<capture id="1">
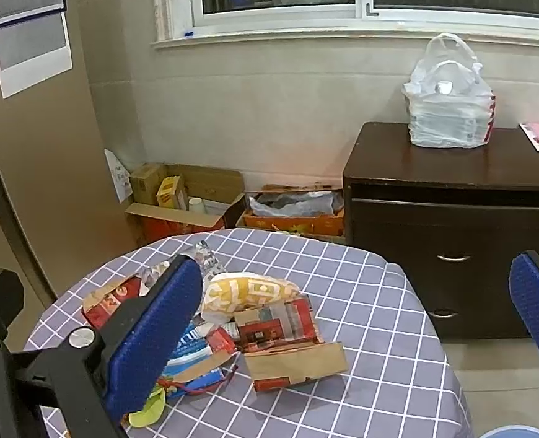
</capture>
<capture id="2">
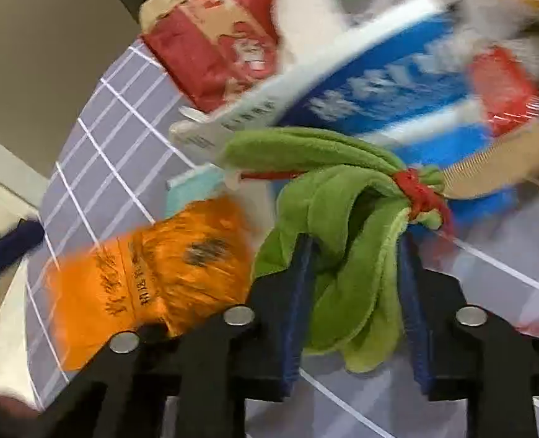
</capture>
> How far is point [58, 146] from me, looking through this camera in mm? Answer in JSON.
{"estimate_mm": 741}
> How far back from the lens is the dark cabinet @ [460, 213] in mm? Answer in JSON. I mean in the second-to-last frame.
{"estimate_mm": 830}
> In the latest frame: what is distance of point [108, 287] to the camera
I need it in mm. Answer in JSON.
{"estimate_mm": 172}
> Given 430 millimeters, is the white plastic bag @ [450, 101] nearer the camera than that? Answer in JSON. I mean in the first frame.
{"estimate": false}
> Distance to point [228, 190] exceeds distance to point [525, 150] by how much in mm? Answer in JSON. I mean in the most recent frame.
{"estimate_mm": 73}
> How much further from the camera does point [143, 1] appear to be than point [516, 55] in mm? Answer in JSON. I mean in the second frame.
{"estimate_mm": 609}
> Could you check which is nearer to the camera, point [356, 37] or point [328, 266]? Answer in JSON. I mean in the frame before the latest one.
{"estimate": "point [328, 266]"}
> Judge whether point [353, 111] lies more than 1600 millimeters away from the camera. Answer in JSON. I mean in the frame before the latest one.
{"estimate": false}
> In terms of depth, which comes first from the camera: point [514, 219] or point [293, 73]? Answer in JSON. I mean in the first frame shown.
{"estimate": "point [514, 219]"}
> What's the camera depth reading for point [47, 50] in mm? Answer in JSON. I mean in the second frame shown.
{"estimate_mm": 625}
